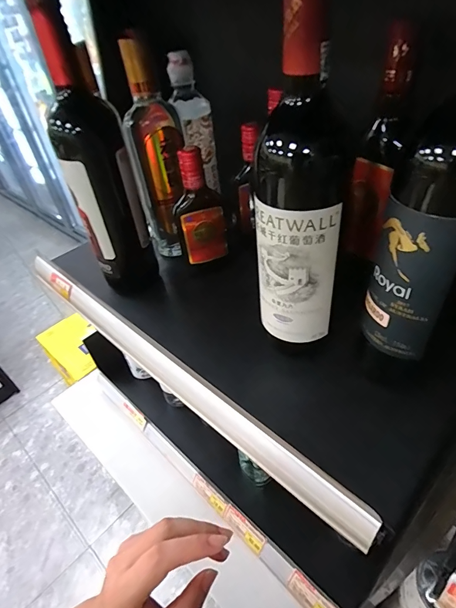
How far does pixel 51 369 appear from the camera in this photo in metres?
1.88

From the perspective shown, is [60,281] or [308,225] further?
[60,281]

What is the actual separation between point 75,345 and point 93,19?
63.6 centimetres

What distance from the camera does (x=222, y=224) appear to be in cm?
45.7

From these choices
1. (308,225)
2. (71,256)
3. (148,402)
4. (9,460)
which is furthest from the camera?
(9,460)

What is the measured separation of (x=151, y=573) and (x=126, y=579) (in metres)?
0.02

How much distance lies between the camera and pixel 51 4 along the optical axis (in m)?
0.32

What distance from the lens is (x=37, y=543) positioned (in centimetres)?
131.7

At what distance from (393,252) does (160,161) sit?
1.039 ft

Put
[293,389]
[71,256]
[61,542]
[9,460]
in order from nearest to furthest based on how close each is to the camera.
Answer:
[293,389]
[71,256]
[61,542]
[9,460]

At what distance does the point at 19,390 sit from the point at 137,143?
72.12 inches

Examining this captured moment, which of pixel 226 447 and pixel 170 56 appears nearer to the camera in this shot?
pixel 170 56

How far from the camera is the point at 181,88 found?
1.590 feet

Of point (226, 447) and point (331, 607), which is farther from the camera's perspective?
point (226, 447)

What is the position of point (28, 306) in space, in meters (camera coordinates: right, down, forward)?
(-1.325, 0.020, 2.416)

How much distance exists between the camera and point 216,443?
63.8cm

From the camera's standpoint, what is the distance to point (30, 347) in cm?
203.8

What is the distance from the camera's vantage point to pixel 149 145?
1.422 feet

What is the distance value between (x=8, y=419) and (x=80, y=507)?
657 mm

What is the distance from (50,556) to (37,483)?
0.952 feet

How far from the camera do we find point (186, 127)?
46.8cm

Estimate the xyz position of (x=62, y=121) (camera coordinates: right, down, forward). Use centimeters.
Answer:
(-15.9, -17.5, 35.5)

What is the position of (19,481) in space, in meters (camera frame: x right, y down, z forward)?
(-0.869, 0.742, 1.489)
